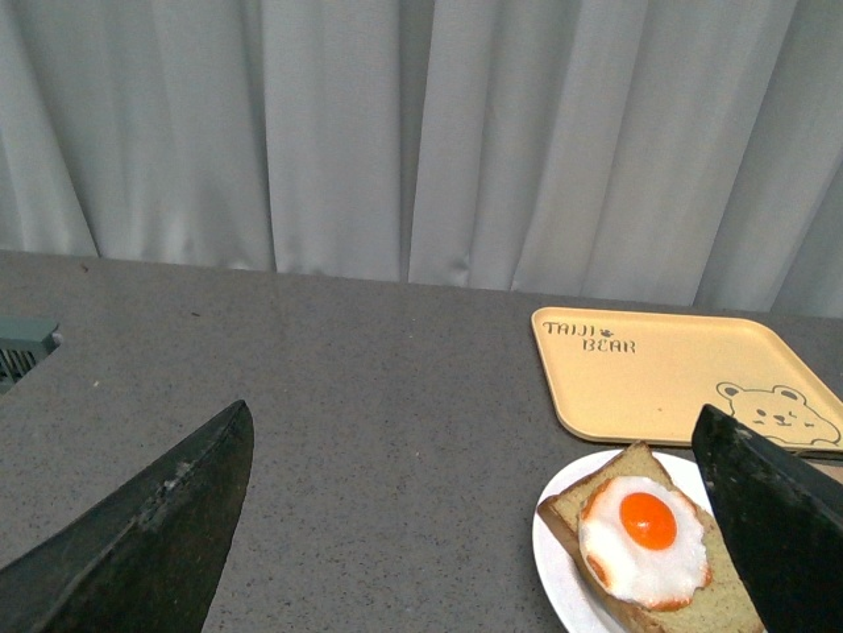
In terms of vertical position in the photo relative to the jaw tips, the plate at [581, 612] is further down.
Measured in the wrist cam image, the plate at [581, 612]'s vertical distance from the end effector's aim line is 0.265m down.
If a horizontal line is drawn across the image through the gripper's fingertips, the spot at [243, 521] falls below it.
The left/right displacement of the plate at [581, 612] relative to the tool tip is 0.094m to the right.
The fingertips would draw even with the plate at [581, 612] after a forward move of 0.121m.
